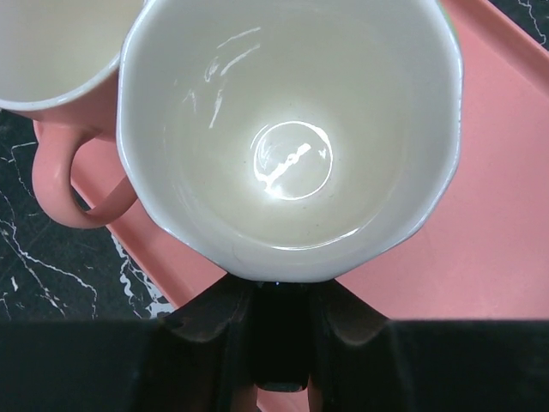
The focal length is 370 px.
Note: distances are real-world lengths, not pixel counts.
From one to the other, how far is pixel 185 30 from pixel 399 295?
154 mm

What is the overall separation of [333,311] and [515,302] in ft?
0.471

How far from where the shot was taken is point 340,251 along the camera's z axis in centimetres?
8.8

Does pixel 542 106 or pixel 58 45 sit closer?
pixel 58 45

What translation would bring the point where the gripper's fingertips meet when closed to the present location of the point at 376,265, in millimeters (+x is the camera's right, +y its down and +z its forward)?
(50, 12, 40)

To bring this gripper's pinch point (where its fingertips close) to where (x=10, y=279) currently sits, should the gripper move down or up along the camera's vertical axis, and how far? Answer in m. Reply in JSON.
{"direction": "down", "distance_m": 0.026}

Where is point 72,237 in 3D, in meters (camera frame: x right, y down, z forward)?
(-0.121, 0.019, 0.226)

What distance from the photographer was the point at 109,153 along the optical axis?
219 millimetres

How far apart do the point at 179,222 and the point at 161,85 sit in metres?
0.037

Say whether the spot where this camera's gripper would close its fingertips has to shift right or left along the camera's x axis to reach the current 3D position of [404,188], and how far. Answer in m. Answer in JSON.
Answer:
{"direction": "right", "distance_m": 0.029}

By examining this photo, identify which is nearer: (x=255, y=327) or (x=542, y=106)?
(x=255, y=327)

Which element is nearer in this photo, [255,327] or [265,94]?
[255,327]

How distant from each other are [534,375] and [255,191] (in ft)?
0.272

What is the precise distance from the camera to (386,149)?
3.85 inches

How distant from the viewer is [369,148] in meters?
0.102

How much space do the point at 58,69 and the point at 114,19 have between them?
0.030 metres

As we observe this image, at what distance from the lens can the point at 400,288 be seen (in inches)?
7.34

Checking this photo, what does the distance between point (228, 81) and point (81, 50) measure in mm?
77

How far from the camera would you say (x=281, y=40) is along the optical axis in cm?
9.9

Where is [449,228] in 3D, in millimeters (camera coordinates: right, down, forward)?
(89, 12, 184)

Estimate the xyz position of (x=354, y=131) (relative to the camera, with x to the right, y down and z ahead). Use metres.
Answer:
(0.023, -0.021, 0.105)

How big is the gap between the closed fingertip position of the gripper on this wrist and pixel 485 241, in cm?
10.7

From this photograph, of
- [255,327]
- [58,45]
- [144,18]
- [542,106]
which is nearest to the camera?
[255,327]

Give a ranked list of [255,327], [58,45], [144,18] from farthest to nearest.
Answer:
[58,45]
[144,18]
[255,327]

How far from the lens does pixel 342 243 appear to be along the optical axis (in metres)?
0.090

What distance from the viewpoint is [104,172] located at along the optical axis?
21.9cm

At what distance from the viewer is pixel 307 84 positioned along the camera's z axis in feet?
0.344
